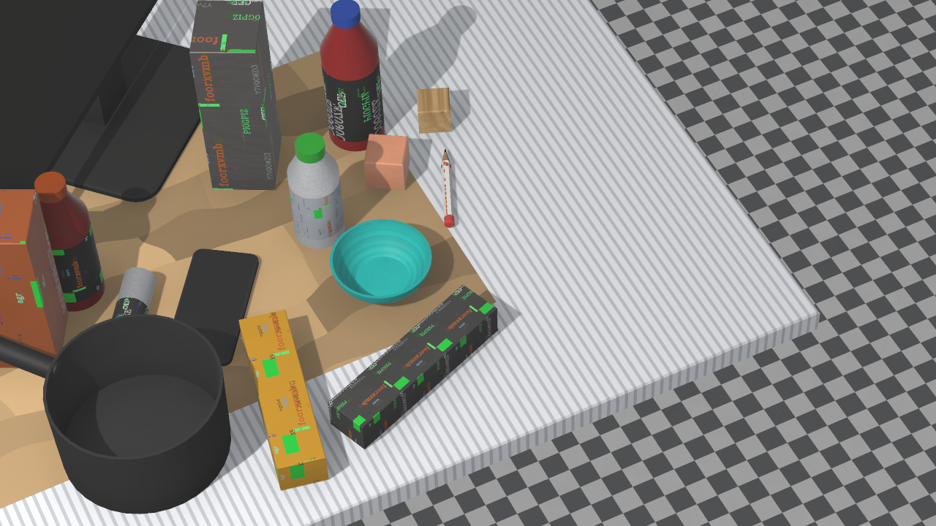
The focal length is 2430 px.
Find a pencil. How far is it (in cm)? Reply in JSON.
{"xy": [447, 191], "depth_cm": 254.2}
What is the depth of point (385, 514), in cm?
337.7
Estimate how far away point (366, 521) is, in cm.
337.0
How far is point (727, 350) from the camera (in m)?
2.415
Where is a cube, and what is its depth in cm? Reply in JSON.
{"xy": [433, 110], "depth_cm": 258.2}
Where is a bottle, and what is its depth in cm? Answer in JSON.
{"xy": [315, 193], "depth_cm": 244.4}
